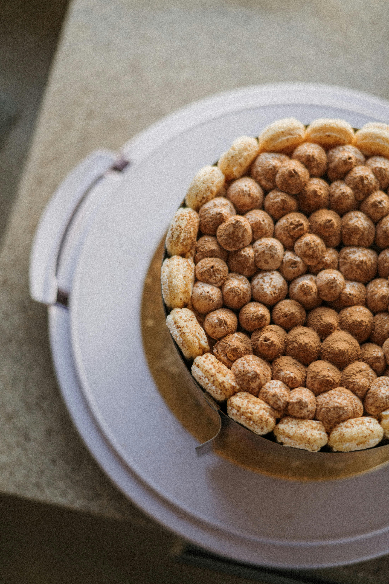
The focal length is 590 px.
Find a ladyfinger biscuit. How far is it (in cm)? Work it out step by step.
Pixel: (355, 434)
Edges: (328, 441), (382, 428)
Span in the image = √((382 − 328)² + (441 − 428)²) = 56 px
Actual span ≈ 3.6 cm
Depth = focal length × actual span / span in the image = 590 × 3.6 / 56 = 37.9 cm
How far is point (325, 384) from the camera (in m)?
0.40
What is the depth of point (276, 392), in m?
0.39
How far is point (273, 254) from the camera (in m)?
0.42
